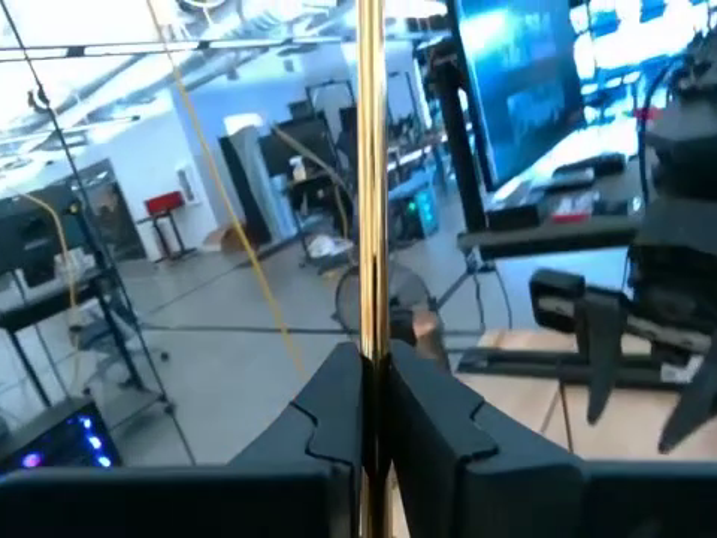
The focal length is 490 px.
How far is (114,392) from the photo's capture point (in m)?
3.144

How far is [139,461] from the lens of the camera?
8.130 feet

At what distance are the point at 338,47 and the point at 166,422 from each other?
389.1 cm

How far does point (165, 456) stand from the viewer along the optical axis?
8.094ft

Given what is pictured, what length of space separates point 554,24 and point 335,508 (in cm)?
156.1

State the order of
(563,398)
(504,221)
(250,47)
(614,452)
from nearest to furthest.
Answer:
(614,452)
(563,398)
(504,221)
(250,47)

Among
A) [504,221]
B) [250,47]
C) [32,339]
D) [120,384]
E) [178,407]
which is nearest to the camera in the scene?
[504,221]

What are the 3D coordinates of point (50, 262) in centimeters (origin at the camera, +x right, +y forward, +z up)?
(-156.0, 231.7, 3.5)

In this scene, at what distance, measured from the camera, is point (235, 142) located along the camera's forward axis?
15.822 feet

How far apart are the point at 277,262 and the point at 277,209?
0.614 metres

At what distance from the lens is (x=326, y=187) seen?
16.056ft

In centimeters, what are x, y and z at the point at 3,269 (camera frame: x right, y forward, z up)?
(-168.1, 214.8, -0.3)

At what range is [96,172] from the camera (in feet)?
14.289

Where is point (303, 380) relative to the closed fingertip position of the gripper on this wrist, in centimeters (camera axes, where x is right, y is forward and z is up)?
(-33.3, 277.1, -64.7)

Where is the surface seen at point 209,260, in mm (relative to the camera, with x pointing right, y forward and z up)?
(-1641, 5217, 91)

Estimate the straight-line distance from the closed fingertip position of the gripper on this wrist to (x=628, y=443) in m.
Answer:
0.653

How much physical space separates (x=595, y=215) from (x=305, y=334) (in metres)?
2.702

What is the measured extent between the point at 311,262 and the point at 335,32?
2330mm

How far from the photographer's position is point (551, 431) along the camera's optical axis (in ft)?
2.246

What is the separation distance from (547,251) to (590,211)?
0.452 feet

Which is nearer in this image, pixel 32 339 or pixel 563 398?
pixel 563 398

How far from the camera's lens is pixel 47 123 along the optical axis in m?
3.955

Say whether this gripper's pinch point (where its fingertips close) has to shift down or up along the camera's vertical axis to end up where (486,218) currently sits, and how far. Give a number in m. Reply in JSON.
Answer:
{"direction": "up", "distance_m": 0.137}

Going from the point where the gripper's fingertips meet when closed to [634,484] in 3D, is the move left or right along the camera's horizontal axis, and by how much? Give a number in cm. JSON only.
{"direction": "right", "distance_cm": 1.9}

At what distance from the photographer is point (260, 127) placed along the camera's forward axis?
191.20 inches

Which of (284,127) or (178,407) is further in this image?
(284,127)

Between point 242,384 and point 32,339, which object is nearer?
point 32,339
